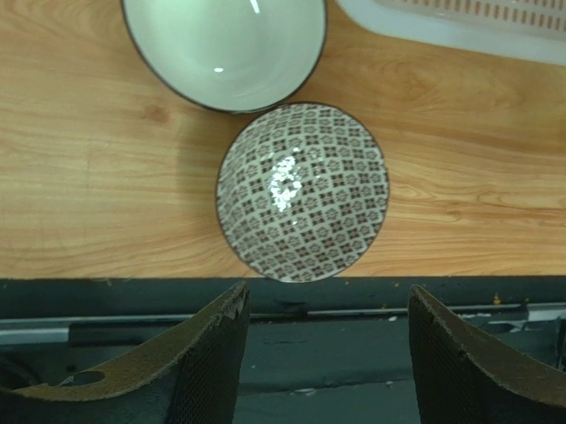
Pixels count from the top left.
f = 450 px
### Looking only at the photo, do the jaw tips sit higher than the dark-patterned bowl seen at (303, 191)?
No

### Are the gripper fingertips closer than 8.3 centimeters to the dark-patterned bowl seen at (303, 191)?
No

